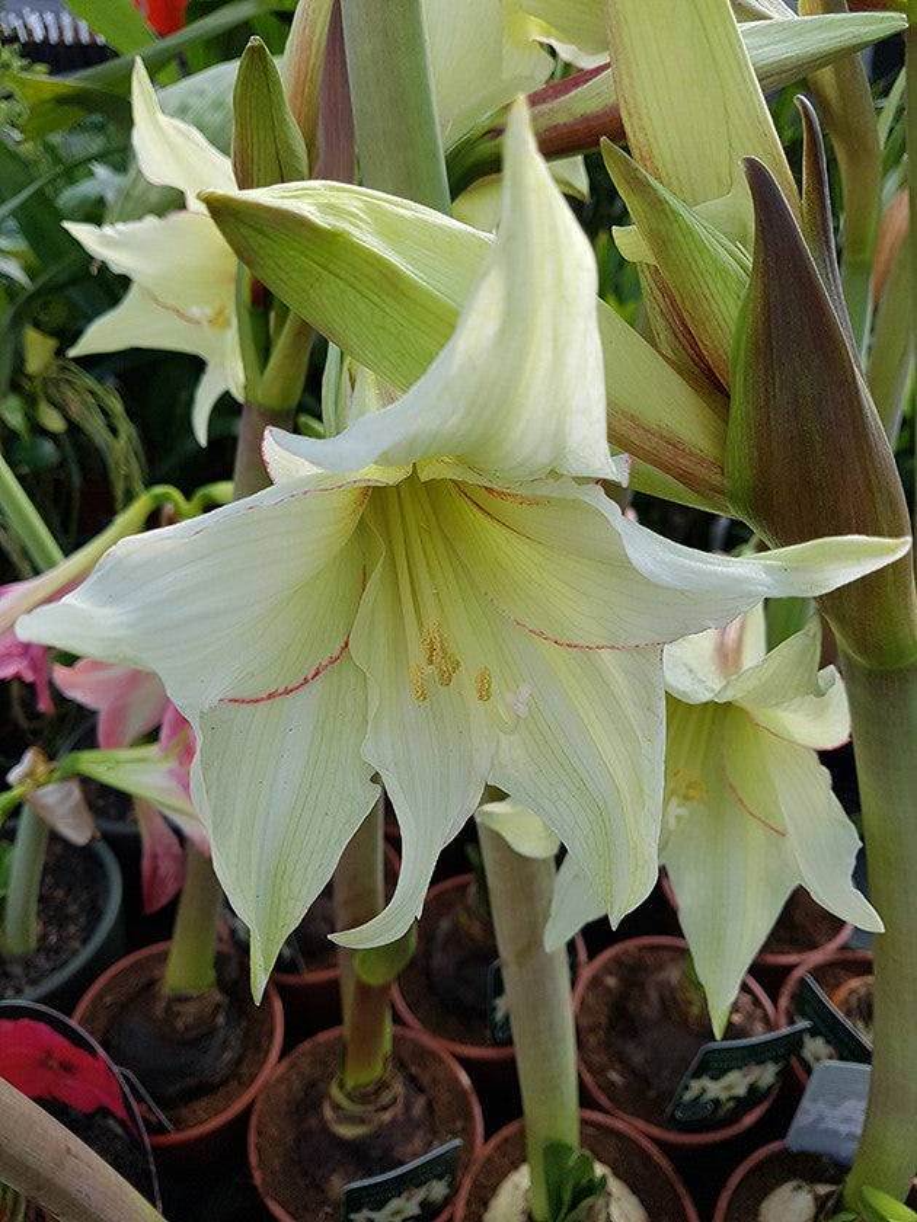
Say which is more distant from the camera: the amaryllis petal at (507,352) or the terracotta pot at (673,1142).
terracotta pot
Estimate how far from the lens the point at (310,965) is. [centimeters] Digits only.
86.6
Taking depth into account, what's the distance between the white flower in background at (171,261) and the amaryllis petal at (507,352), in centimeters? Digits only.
29.5
